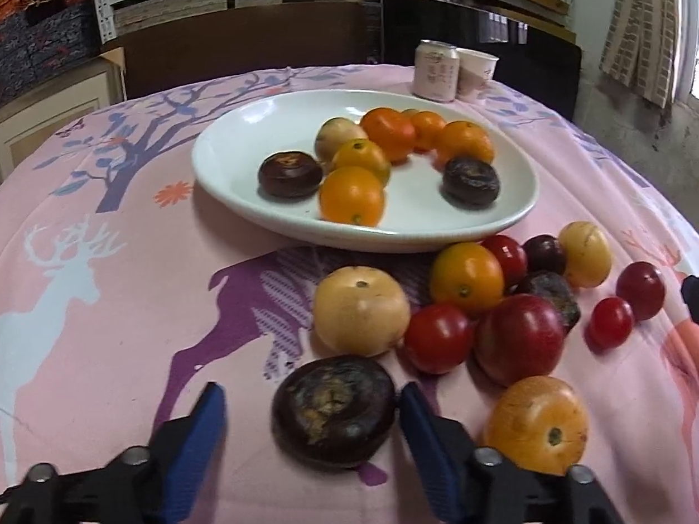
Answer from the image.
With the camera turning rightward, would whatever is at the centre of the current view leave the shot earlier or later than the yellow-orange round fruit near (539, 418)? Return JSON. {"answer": "earlier"}
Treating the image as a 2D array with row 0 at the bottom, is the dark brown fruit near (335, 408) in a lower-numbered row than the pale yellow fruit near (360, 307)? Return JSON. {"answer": "yes"}
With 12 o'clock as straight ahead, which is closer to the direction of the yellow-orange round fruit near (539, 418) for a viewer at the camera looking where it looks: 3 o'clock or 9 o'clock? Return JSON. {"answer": "3 o'clock"}
